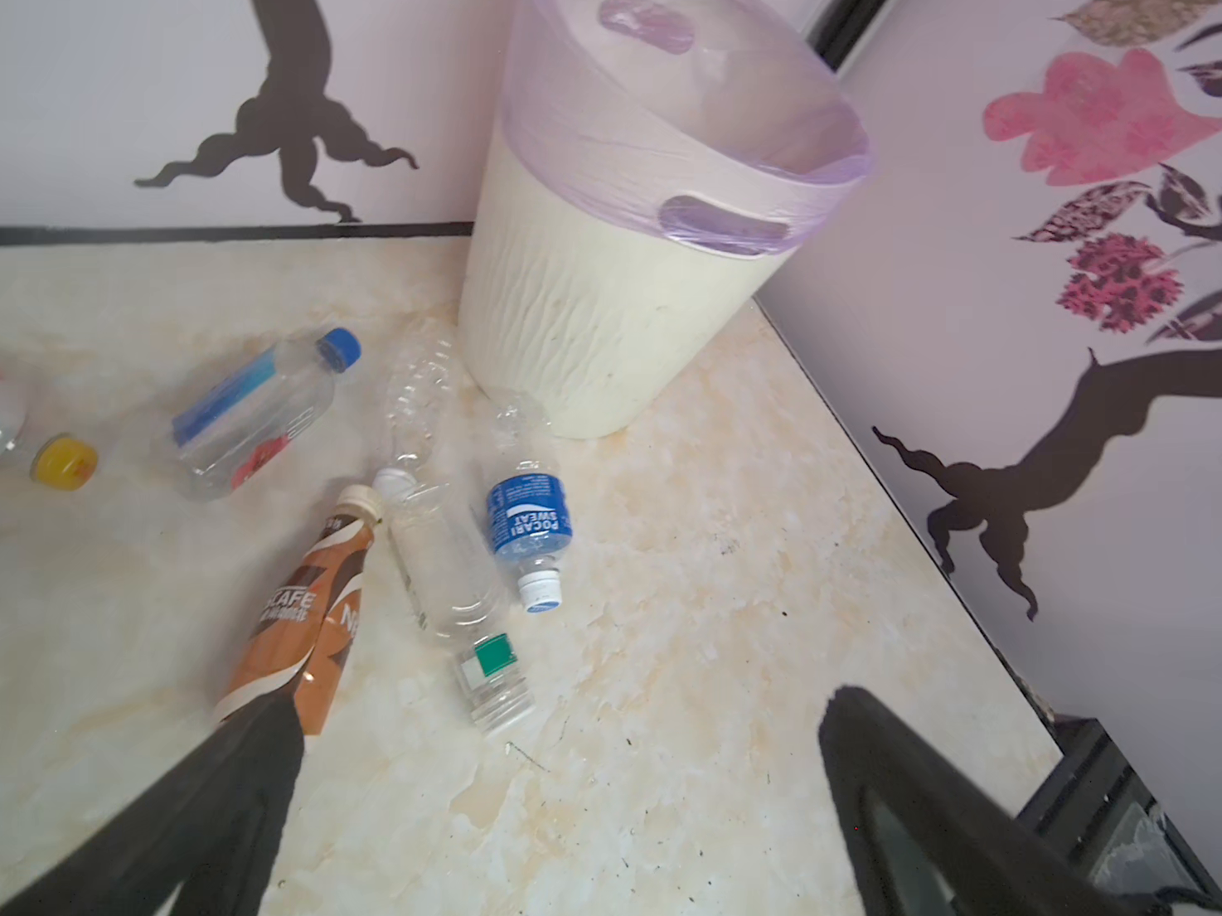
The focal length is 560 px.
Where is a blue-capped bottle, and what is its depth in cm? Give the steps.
Pixel: (255, 417)
Endpoints: (185, 468), (354, 338)
Size in the image = sqrt((354 - 185)^2 + (468 - 338)^2) = 213 px
Physical size: about 15.3 cm
Distance from the camera = focal length * physical size / size in the image = 560 * 15.3 / 213 = 40.2 cm
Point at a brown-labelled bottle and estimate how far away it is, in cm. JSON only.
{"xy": [303, 615], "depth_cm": 33.1}
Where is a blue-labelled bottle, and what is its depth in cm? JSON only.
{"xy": [526, 521], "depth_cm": 41.5}
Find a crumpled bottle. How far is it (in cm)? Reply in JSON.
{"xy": [420, 400], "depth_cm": 50.5}
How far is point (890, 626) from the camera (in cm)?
56.2
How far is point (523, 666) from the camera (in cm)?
41.8
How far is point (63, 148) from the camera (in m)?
0.45
